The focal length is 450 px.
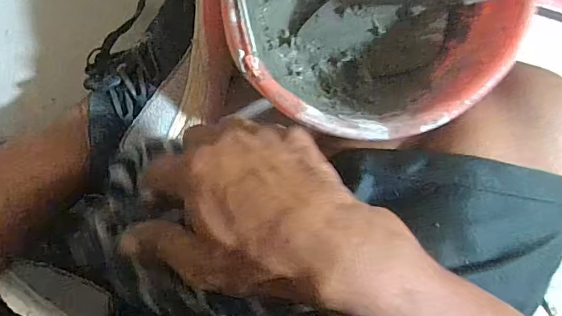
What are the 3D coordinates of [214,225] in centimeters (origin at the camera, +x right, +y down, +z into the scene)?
(-3.4, 3.4, 23.2)

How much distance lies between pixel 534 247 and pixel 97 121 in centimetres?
37.2

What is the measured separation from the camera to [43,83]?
1.486 feet

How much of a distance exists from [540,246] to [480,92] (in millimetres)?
126

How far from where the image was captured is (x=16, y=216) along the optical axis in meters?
0.35

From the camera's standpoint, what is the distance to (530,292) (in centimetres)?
36.6

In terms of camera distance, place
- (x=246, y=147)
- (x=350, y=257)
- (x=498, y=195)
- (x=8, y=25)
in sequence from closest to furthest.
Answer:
(x=350, y=257)
(x=246, y=147)
(x=498, y=195)
(x=8, y=25)

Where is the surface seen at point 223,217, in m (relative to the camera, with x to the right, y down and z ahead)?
(-0.030, 0.030, 0.232)

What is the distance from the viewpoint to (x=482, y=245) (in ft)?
1.17

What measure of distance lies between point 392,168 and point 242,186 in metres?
0.16

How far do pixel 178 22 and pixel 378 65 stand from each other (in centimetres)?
19.1

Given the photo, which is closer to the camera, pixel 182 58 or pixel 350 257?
pixel 350 257

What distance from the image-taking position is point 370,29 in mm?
415

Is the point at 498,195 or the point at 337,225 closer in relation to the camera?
the point at 337,225

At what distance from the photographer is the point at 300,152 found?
265mm

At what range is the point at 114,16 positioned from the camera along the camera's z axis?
45.3 cm

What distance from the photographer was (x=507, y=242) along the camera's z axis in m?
0.36

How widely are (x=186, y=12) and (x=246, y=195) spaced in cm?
21.0

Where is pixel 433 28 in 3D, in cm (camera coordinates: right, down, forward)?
(13.8, -11.9, 40.7)

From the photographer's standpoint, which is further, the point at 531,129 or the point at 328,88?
the point at 328,88

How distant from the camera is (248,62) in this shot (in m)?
0.32

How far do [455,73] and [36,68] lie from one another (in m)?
0.41

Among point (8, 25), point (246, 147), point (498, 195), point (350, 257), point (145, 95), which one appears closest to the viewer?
point (350, 257)
